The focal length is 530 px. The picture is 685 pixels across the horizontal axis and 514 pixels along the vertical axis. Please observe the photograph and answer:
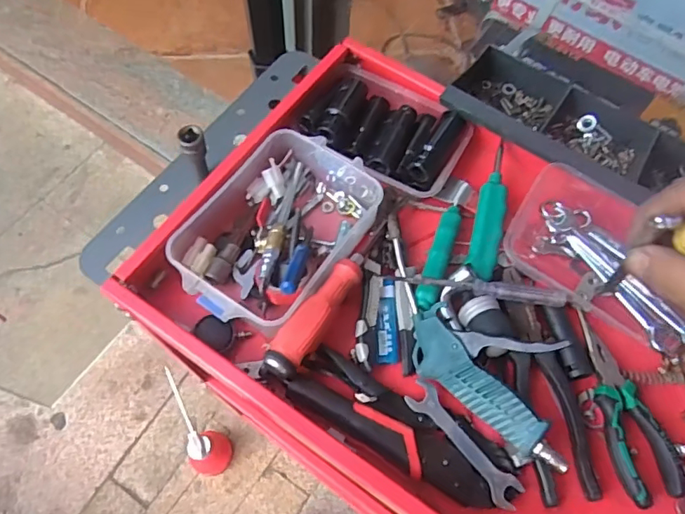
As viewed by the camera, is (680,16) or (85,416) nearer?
(680,16)

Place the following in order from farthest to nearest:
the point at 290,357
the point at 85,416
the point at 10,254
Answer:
the point at 10,254
the point at 85,416
the point at 290,357

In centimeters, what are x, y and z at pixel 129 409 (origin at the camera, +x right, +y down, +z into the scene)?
(-42.3, 30.2, 106.1)

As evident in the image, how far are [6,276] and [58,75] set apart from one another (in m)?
0.508

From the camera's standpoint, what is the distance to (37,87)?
1345 millimetres

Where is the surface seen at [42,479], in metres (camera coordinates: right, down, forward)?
(-0.561, 0.416, 1.001)

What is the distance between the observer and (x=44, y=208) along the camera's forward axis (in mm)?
1240

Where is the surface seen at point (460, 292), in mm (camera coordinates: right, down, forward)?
(105, 32, 477)

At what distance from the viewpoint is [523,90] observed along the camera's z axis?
0.599m

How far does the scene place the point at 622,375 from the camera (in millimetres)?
460

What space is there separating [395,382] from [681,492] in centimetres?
23.9

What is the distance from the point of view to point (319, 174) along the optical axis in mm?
538

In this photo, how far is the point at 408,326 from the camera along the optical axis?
47.2 centimetres

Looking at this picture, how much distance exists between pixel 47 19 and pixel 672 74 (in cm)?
143.2

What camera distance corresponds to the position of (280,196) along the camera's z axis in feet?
1.707

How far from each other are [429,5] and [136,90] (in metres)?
0.756

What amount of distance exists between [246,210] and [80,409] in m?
0.768

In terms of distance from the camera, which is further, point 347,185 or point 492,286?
point 347,185

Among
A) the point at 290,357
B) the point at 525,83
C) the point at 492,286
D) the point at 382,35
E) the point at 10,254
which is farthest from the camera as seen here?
the point at 382,35

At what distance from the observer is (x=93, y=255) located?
1.626 feet

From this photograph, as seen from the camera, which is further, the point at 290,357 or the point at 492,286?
the point at 492,286

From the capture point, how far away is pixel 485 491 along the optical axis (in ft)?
1.362

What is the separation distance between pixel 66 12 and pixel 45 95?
0.226 metres
